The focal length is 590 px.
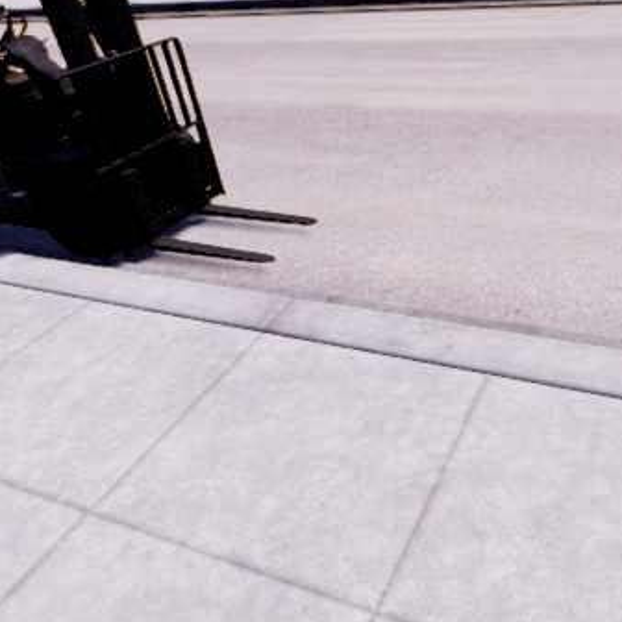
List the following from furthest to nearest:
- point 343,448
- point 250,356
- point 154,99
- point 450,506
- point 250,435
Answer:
point 154,99 → point 250,356 → point 250,435 → point 343,448 → point 450,506

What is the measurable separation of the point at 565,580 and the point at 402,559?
0.55m

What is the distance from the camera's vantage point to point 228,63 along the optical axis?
35.5 feet

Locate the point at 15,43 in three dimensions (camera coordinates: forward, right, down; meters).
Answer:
(4.90, -2.03, -1.85)

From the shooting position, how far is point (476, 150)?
19.0 feet

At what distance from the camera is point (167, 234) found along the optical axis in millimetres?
5283

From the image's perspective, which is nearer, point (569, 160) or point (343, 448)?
point (343, 448)

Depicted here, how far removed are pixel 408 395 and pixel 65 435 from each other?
1.56 meters

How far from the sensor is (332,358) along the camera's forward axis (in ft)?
9.78

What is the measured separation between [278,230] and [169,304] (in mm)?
1559

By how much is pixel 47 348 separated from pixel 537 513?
2772mm

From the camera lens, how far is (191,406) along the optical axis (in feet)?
9.44

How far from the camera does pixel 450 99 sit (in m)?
7.37

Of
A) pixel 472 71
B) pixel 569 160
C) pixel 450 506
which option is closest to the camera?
pixel 450 506

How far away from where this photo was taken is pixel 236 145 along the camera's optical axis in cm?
704

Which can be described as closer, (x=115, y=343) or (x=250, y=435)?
(x=250, y=435)

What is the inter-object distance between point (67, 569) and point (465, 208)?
12.3 ft

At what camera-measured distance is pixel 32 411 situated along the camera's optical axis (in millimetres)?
3078

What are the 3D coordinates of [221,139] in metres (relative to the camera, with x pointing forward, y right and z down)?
(7.29, -0.94, -1.89)

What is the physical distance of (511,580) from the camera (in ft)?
5.83

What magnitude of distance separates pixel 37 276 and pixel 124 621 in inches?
112

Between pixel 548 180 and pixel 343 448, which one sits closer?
pixel 343 448

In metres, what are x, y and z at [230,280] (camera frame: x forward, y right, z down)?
(4.27, -0.51, -0.18)
